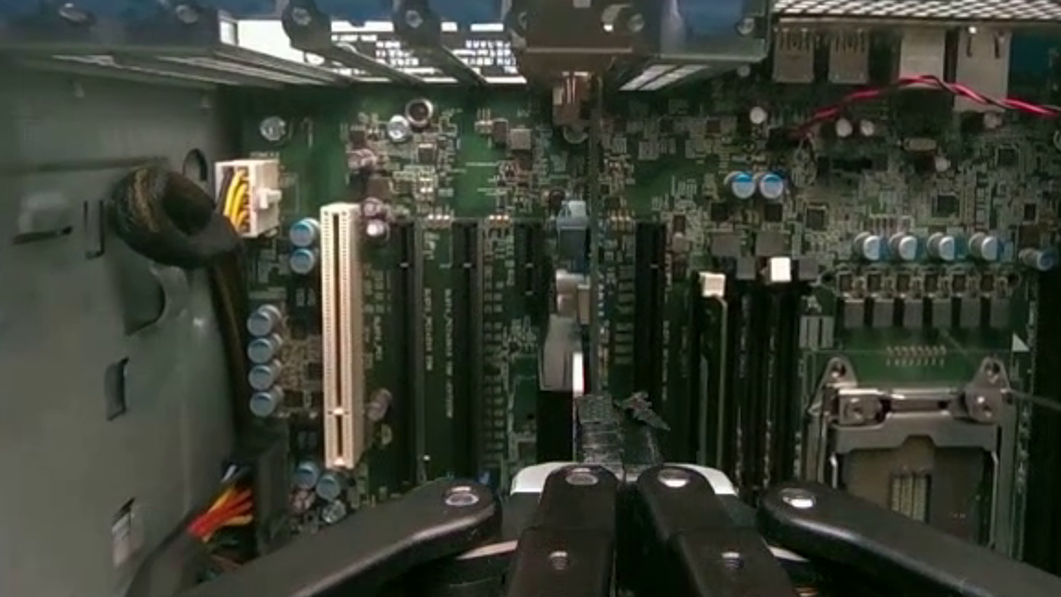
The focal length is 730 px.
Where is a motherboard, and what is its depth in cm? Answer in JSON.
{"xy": [789, 255], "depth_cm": 24.9}
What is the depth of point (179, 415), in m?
0.215
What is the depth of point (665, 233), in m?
0.241
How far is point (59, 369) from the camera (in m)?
0.163
